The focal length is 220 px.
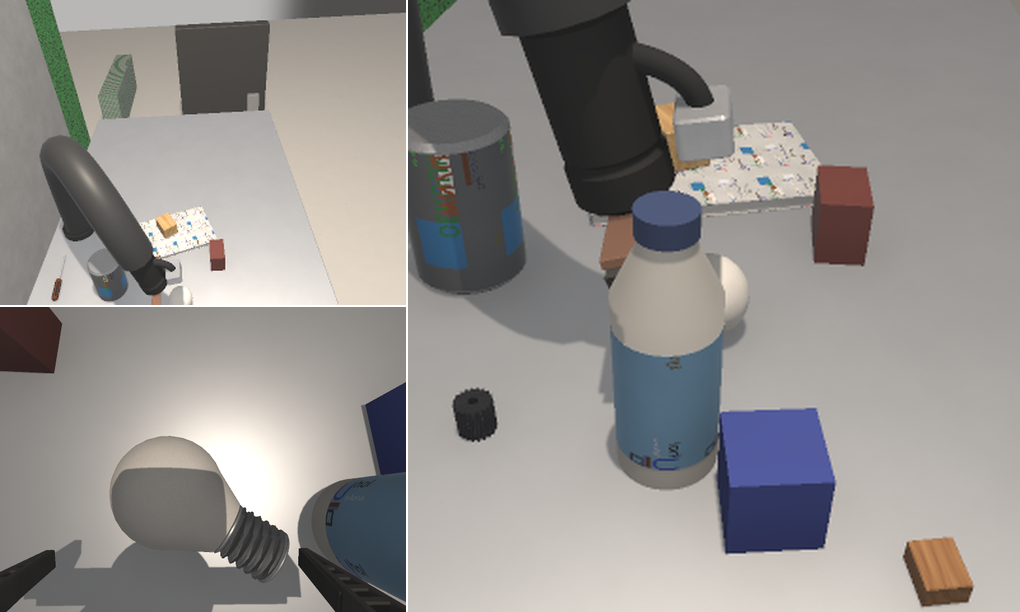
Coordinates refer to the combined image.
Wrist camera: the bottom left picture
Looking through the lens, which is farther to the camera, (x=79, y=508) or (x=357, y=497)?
(x=79, y=508)

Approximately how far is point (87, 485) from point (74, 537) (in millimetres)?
30

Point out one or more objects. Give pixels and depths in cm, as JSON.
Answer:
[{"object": "block", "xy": [16, 334], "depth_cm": 11.5}, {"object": "bulb", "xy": [191, 507], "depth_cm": 8.3}]

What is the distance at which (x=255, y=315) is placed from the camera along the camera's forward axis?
153mm

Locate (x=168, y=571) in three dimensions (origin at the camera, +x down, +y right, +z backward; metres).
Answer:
(0.064, -0.020, -0.126)

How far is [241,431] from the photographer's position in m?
0.140

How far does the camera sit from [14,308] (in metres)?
0.112

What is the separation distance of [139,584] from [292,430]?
0.129 metres

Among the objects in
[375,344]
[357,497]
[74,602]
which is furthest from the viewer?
[375,344]

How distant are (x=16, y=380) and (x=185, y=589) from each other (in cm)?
16.8

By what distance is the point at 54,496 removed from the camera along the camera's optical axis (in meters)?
0.132

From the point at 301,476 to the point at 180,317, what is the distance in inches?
5.19

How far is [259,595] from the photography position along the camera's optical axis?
0.125 metres

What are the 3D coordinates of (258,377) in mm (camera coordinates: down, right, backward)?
(-54, 37, -146)

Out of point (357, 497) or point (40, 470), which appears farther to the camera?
point (40, 470)

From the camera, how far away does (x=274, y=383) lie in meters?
0.145

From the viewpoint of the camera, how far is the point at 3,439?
0.137 m

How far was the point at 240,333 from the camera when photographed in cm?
15.1
